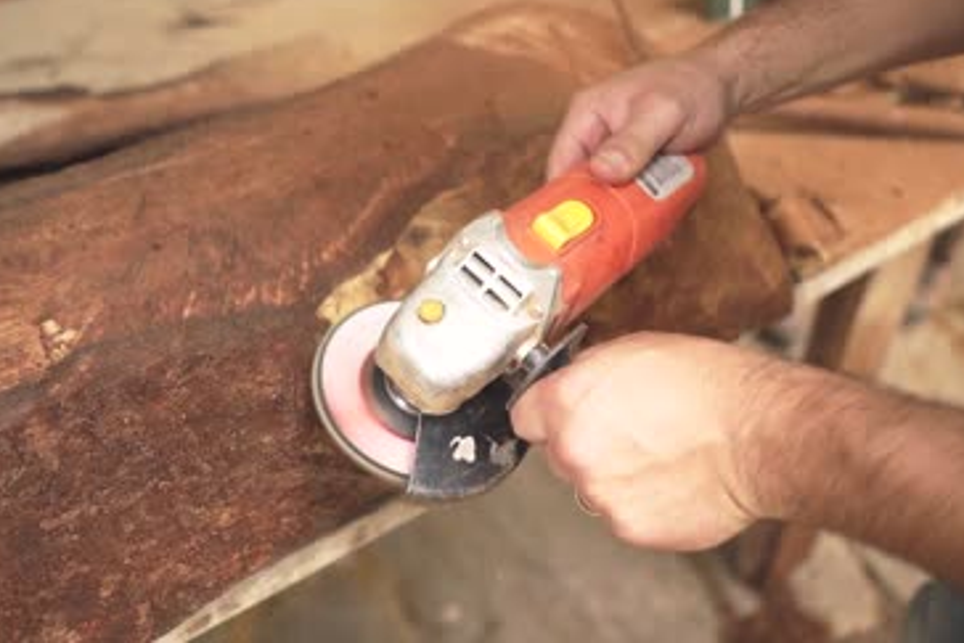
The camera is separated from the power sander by 0.77 m.
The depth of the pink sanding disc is 0.85 m.
